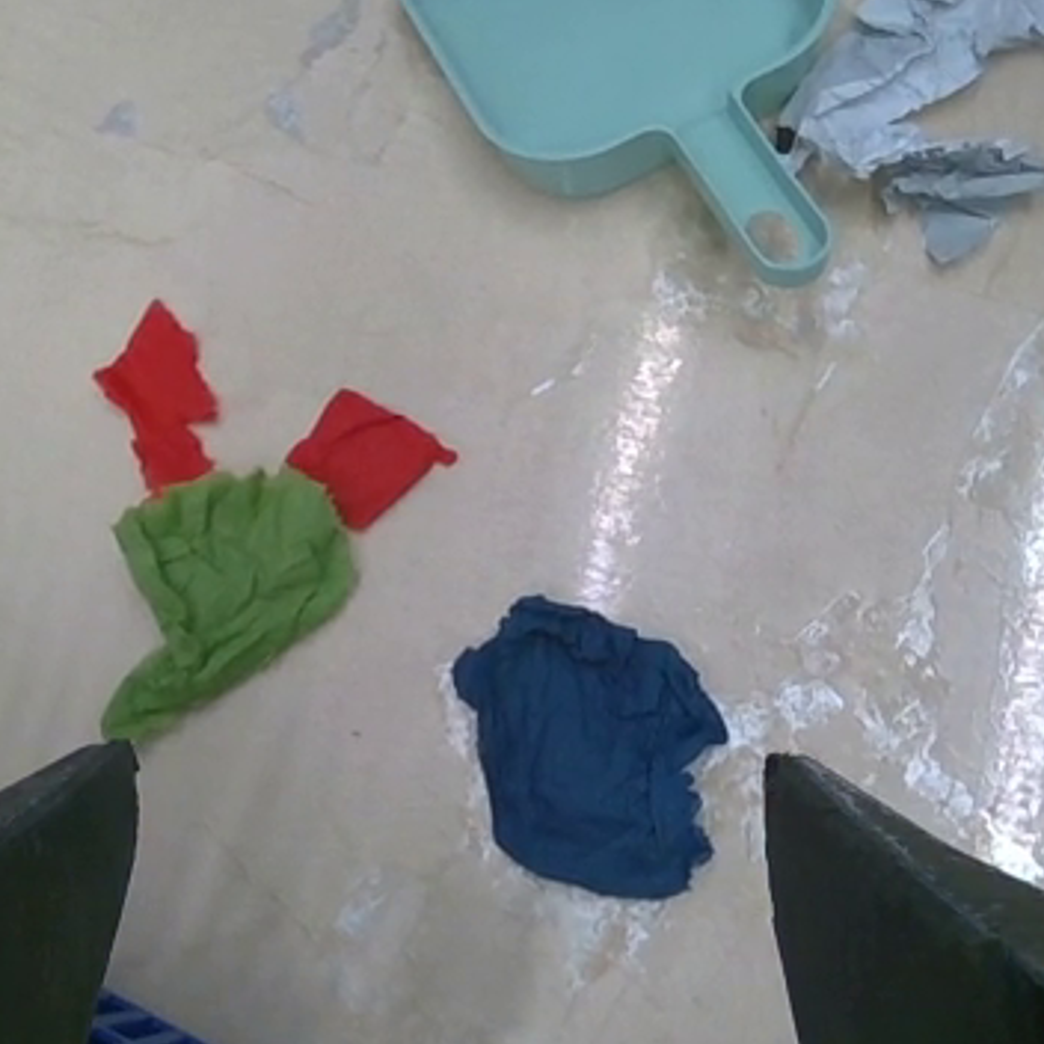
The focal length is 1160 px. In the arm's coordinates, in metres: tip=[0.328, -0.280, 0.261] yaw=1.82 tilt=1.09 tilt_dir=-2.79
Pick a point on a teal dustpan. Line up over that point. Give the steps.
Teal dustpan: at (618, 45)
Where the gripper would land: (613, 838)
Gap right in the image ≈ 0.008 m
Gap up in the image ≈ 0.297 m
Image right, in the arm's axes = (cos(yaw), sin(yaw)) = (cos(1.82), sin(1.82)) = (-0.247, 0.969)
Image up, in the arm's axes = (-sin(yaw), cos(yaw)) = (-0.969, -0.247)
Move = gap right · image right + gap up · image up = 0.008 · (-0.247, 0.969) + 0.297 · (-0.969, -0.247) = (-0.290, -0.066) m
Goal = tip + move = (0.328, -0.280) + (-0.290, -0.066) = (0.038, -0.346) m
Length of the move = √((-0.290)² + (-0.066)²) = 0.297 m
Lined up to begin with (within 0.02 m)? 0.297 ≥ 0.02, so no
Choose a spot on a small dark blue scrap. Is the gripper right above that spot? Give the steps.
Small dark blue scrap: at (597, 716)
Where the gripper would land: (613, 838)
Gap right in the image ≈ -0.005 m
Gap up in the image ≈ 0.040 m
Image right, in the arm's axes = (cos(yaw), sin(yaw)) = (cos(1.82), sin(1.82)) = (-0.247, 0.969)
Image up, in the arm's axes = (-sin(yaw), cos(yaw)) = (-0.969, -0.247)
Move = gap right · image right + gap up · image up = -0.005 · (-0.247, 0.969) + 0.040 · (-0.969, -0.247) = (-0.038, -0.015) m
Goal = tip + move = (0.328, -0.280) + (-0.038, -0.015) = (0.290, -0.295) m
Length of the move = √((-0.038)² + (-0.015)²) = 0.041 m
Lined up (within 0.02 m)? 0.041 ≥ 0.02, so no
